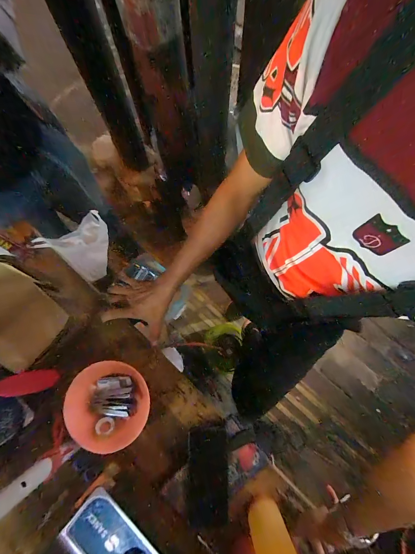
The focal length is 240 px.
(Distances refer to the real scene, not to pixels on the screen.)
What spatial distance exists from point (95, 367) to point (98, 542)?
286 mm

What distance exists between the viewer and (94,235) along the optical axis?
73.1cm

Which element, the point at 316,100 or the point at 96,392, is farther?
the point at 96,392

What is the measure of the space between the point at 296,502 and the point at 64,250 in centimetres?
80.3

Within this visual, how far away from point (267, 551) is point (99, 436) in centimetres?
35.0

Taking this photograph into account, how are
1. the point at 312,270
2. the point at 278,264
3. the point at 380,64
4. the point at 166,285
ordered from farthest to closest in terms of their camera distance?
the point at 166,285 → the point at 278,264 → the point at 312,270 → the point at 380,64

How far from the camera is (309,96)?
0.235 m

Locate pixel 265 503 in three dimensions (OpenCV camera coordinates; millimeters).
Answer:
(117, 455, 480)

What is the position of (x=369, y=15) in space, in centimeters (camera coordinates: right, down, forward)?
(12.4, -20.0, 18.4)

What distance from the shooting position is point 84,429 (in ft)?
1.533

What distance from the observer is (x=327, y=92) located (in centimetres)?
22.4

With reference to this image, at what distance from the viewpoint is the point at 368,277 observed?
0.957ft

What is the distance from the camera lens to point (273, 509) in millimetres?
468

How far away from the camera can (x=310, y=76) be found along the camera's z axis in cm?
22.7

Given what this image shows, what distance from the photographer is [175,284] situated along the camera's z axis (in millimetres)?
517

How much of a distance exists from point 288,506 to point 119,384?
1.425ft

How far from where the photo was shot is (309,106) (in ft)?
0.790

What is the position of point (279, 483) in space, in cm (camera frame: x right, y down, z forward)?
(15.3, 43.8, 50.7)

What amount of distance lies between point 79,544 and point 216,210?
0.622 metres

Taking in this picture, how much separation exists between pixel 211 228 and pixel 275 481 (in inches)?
21.71

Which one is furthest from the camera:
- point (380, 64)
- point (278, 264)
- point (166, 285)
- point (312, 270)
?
point (166, 285)

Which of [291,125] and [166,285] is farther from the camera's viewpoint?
[166,285]

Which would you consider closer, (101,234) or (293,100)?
(293,100)
